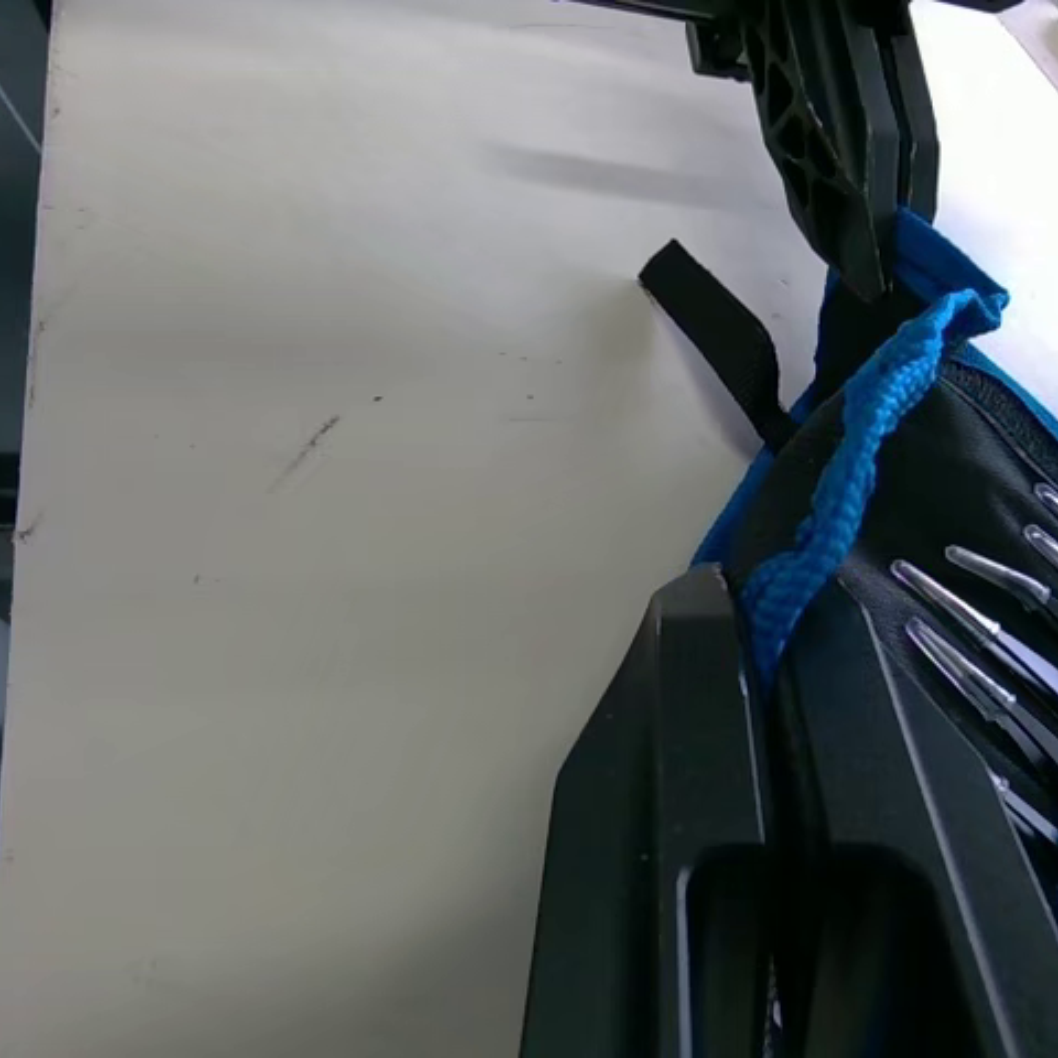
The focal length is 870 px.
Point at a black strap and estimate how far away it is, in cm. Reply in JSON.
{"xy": [717, 320], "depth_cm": 19.9}
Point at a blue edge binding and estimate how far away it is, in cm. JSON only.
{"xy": [922, 247], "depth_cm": 16.3}
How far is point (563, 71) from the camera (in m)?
0.244
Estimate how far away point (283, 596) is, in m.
0.131
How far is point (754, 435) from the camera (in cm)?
18.8
